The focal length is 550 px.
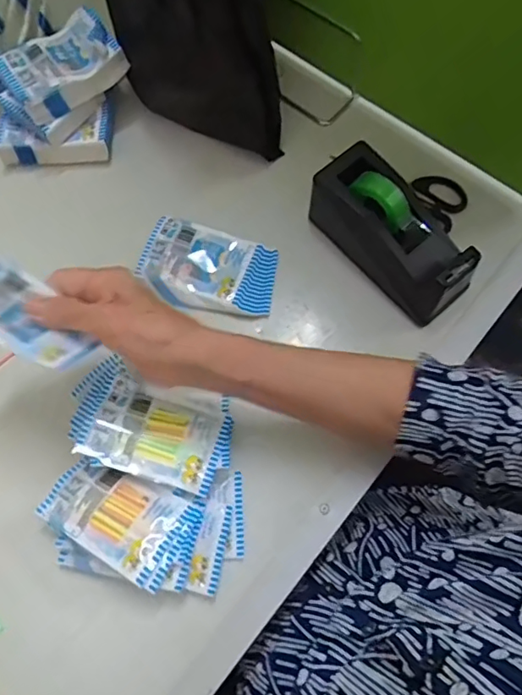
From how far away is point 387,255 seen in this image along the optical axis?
17.86 inches

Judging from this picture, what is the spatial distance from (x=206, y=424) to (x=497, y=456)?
21.0cm

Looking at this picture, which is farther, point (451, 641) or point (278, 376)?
point (278, 376)

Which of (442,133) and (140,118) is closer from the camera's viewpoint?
(140,118)

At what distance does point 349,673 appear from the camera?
1.099ft

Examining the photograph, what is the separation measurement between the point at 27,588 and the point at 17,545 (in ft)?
0.108

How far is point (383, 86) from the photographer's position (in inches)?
34.86

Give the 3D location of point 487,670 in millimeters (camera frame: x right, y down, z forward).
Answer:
(104, 148, 256)

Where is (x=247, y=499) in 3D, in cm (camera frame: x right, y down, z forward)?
(-1.1, 12.1, 44.4)

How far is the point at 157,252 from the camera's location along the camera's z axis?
0.507 metres

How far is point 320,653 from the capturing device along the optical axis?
15.14 inches

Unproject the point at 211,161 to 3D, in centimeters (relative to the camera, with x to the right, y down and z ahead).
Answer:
(-5.0, -18.9, 55.8)

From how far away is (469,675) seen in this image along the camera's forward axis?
0.258 metres

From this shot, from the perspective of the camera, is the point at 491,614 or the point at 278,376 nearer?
the point at 491,614

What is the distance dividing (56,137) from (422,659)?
513 mm

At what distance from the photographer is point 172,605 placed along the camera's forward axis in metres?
0.423

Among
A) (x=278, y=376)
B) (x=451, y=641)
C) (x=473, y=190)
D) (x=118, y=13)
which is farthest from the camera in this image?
(x=473, y=190)

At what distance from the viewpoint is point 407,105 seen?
0.868m

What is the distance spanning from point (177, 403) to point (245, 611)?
0.548 ft

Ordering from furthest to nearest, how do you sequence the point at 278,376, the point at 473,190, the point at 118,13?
the point at 473,190
the point at 118,13
the point at 278,376

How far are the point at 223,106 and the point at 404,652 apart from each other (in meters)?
0.435

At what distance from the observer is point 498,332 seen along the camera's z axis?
105.4 cm

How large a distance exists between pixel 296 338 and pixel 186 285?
4.30 inches
